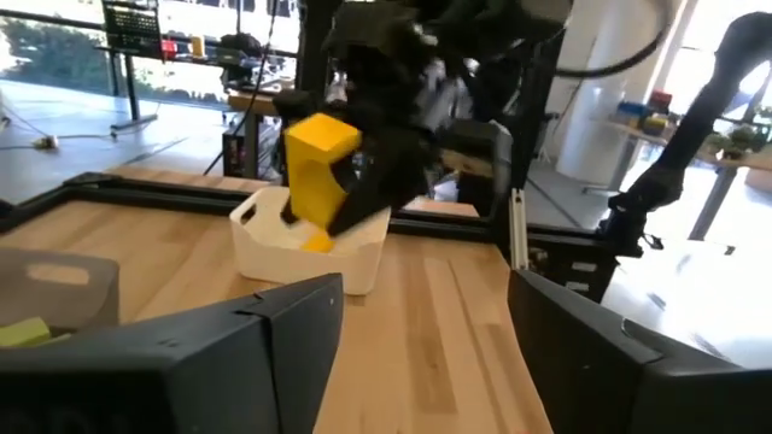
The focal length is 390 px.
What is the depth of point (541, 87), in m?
0.598
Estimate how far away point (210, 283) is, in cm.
48.1
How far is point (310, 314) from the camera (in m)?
0.080
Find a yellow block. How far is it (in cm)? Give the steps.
Position in the image: (322, 139)
Endpoints: (300, 217), (328, 116)
Span in the image = √((328 - 300)² + (217 - 116)²) = 105 px
True span ≈ 7.0 cm
Depth = focal length · true span / span in the image = 390 · 7.0 / 105 = 26.0 cm
